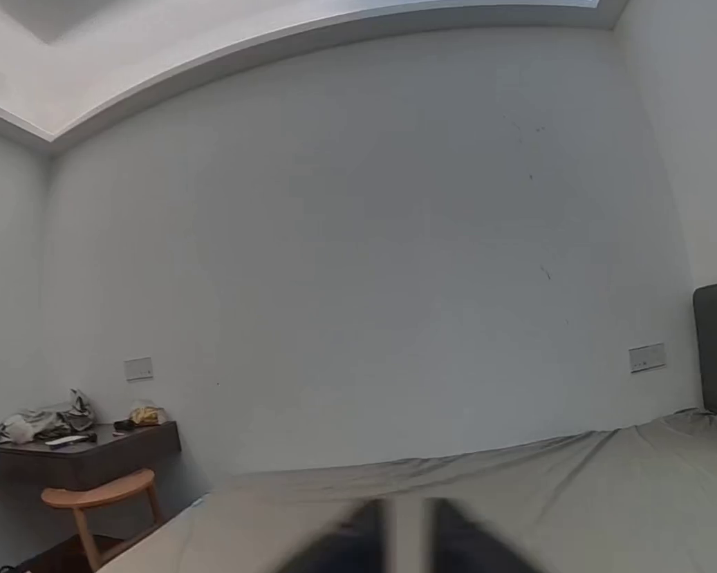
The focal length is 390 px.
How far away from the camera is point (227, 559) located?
2.474ft

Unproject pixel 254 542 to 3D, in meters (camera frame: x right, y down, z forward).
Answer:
(-0.288, 0.641, 0.843)

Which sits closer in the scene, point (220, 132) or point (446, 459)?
point (446, 459)

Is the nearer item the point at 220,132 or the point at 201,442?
the point at 201,442

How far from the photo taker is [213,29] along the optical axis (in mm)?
1725

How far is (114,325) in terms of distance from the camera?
170.1 cm

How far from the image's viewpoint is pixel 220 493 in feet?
4.05

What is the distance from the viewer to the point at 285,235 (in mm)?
1584

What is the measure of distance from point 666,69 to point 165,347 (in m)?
2.48

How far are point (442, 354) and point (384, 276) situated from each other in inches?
14.41

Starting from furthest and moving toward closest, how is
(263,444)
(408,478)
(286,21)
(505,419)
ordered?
(286,21) > (263,444) > (505,419) > (408,478)

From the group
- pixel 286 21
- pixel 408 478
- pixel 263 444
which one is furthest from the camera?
pixel 286 21

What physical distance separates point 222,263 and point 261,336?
14.13 inches

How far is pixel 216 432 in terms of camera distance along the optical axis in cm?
153.5

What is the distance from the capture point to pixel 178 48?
175.6cm

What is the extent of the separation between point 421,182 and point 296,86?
772 millimetres

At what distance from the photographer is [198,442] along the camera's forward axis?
5.072 ft

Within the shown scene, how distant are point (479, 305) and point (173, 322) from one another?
1297 mm

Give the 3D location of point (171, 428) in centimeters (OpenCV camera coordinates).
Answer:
(-83.4, 59.2, 153.3)

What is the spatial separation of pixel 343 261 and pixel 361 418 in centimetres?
60.6

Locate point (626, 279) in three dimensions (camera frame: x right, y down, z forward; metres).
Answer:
(1.048, -0.053, 1.306)

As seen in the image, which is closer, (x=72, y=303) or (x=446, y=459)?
(x=446, y=459)

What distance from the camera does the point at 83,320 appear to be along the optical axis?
1.75 m
